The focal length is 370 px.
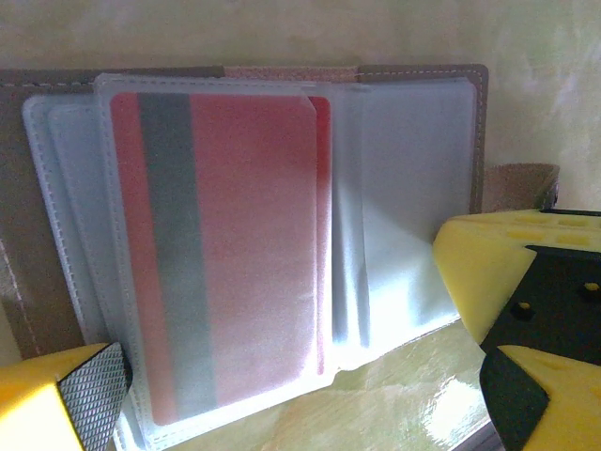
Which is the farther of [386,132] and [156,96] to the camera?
[386,132]

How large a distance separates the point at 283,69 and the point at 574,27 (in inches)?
6.08

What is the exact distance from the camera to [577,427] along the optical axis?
63 mm

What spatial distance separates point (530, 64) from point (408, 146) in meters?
0.086

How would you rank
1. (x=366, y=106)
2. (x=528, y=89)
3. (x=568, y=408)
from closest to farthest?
(x=568, y=408)
(x=366, y=106)
(x=528, y=89)

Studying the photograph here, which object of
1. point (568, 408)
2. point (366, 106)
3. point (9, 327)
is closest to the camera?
point (568, 408)

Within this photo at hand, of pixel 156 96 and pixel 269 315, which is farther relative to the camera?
pixel 269 315

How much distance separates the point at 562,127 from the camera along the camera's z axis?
179 millimetres

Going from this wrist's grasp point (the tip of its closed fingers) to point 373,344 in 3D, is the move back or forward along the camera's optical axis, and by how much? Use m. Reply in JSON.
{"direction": "forward", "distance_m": 0.037}

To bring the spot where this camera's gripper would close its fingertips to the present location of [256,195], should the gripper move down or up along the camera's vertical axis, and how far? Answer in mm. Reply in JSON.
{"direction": "up", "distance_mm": 38}

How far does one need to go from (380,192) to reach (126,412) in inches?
3.87

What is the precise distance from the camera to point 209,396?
0.104 meters

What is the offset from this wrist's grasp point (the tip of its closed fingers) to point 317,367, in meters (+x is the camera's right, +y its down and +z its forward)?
(0.005, 0.017, 0.025)

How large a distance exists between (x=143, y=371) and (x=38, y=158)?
0.057 m

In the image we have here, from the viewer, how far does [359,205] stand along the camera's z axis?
0.118m

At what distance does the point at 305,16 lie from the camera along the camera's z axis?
0.357ft

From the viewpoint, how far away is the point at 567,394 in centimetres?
6.6

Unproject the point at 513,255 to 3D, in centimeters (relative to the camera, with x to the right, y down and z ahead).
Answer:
(6.2, 0.9, 10.6)

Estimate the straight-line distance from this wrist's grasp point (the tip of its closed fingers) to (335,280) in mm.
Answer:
29

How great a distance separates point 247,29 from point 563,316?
0.117 meters

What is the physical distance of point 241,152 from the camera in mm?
94

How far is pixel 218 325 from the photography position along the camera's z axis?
3.97 inches

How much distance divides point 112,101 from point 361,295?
0.091 meters

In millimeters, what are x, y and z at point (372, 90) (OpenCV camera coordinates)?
(22, -42, 115)

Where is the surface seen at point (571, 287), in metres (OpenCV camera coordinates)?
(0.072, 0.017, 0.097)

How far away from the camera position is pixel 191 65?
96 mm

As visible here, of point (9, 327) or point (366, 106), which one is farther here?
point (366, 106)
